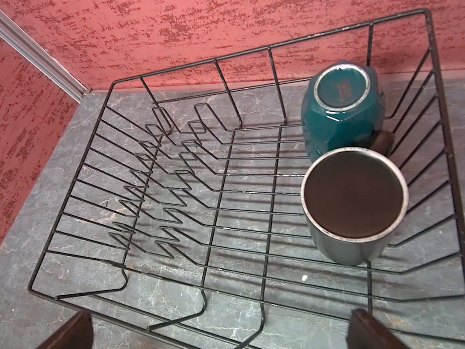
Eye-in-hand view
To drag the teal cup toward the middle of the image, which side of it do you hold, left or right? Left
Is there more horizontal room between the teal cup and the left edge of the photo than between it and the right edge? Yes
